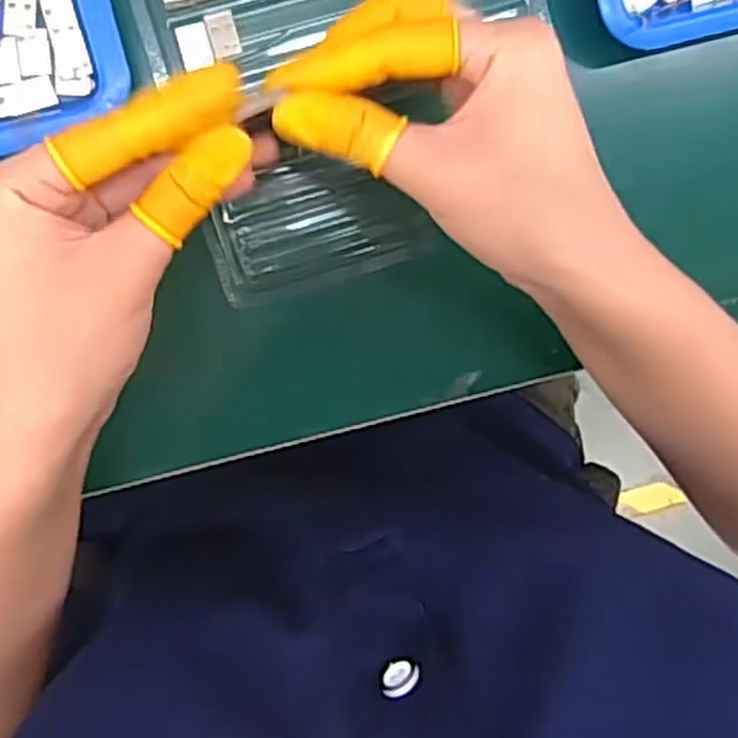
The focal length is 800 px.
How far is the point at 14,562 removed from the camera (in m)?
0.27

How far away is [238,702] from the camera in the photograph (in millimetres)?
233

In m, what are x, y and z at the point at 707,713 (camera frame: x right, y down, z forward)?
(0.090, 0.088, 0.231)

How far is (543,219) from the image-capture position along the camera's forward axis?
0.24 meters

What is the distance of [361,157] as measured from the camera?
247 mm

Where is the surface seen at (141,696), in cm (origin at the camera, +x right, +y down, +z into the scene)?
(-6.5, 9.0, 24.4)

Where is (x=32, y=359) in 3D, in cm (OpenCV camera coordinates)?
(-9.9, -0.5, 23.5)

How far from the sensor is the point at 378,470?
1.058 feet

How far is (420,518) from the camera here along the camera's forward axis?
284 mm

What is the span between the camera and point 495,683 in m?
0.23

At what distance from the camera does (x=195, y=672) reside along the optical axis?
24.5 centimetres

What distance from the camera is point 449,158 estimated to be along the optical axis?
24.0 centimetres
